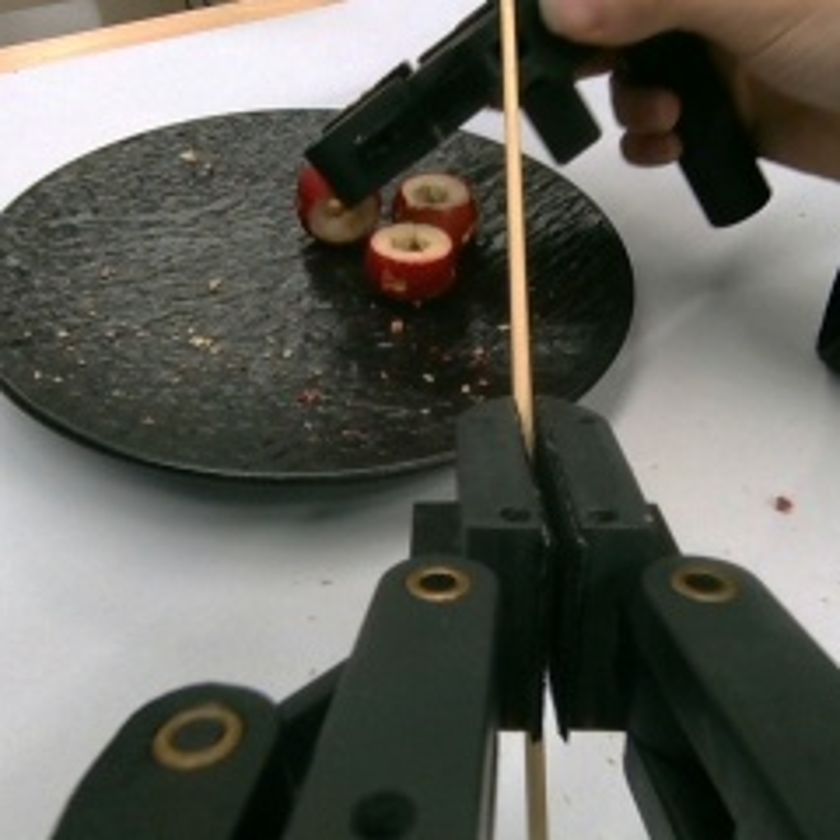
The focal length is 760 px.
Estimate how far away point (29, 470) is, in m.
0.202
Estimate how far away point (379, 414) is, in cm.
20.7
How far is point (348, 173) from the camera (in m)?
0.240
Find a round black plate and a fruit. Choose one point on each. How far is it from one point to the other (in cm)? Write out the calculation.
Round black plate: pixel (187, 337), depth ≈ 22.9 cm
Fruit: pixel (407, 253), depth ≈ 24.2 cm
Gap in the image plane ≈ 7.2 cm
Depth gap = 24.2 - 22.9 = 1.3 cm
Distance = √(gap in the image plane² + depth gap²) = √(7.2² + 1.3²) = 7.3 cm
